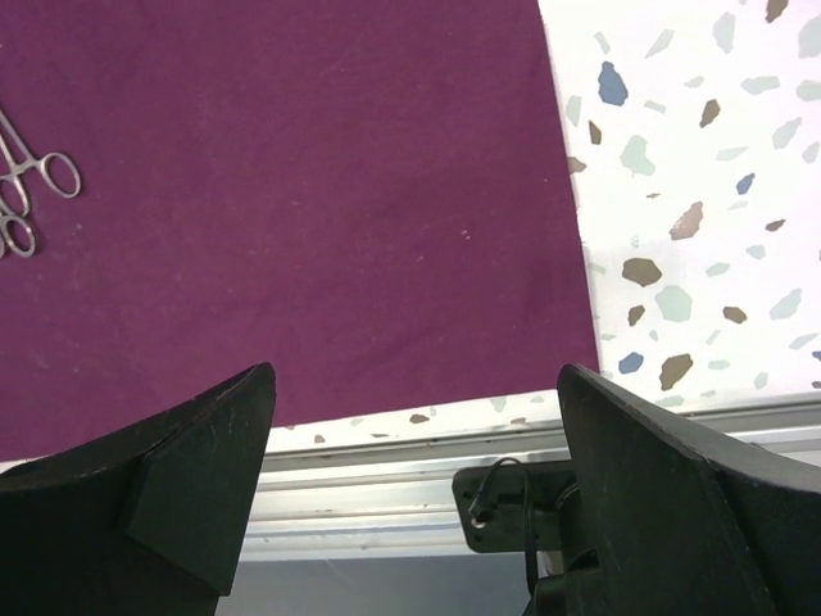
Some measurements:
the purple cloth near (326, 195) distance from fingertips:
177 mm
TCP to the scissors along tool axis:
181 mm
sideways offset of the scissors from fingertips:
left: 273 mm
